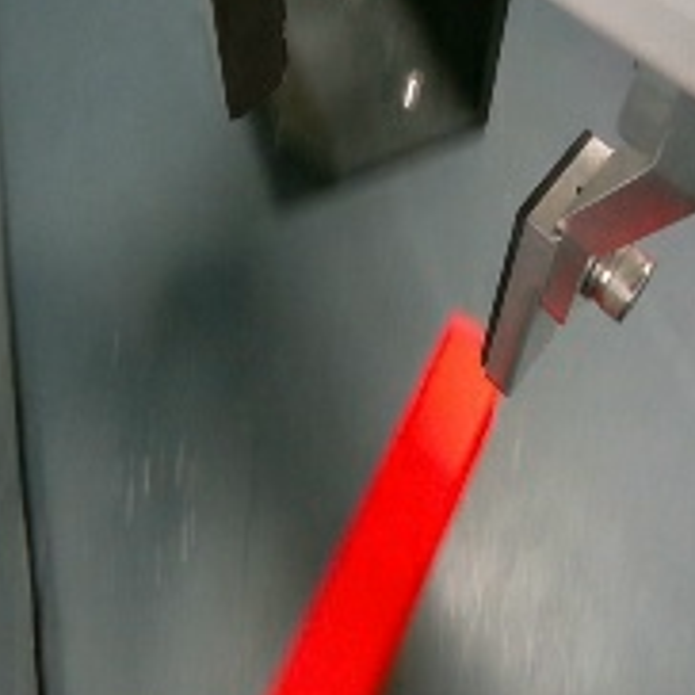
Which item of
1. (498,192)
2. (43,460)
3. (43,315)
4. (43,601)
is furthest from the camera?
(498,192)

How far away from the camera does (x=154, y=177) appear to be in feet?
0.929

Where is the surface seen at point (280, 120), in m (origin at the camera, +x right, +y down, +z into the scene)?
(-0.028, -0.072, 0.247)

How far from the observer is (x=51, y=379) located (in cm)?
24.0

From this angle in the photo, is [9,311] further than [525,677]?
Yes

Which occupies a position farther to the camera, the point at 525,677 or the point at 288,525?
the point at 288,525

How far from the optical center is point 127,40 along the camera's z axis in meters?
0.324

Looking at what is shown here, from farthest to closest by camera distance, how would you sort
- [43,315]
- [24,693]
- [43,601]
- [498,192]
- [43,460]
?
[498,192], [43,315], [43,460], [43,601], [24,693]

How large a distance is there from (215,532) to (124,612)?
0.036 meters

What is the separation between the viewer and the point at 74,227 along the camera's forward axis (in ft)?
0.891

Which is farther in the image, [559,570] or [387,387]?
[387,387]

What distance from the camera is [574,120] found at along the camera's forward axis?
0.968ft

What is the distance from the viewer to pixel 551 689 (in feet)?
0.639

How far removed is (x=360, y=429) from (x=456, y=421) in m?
0.050

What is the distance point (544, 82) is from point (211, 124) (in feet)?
0.565

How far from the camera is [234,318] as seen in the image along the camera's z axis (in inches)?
9.90

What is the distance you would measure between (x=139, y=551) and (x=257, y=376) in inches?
2.59

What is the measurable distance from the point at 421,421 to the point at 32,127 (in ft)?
0.776

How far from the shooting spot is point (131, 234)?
0.885ft

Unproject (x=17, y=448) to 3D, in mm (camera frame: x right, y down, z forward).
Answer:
(-122, 28, 219)

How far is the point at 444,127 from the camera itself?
0.284 meters

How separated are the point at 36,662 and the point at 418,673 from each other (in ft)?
0.416

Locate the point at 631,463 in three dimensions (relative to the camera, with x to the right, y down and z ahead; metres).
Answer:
(0.106, 0.033, 0.225)
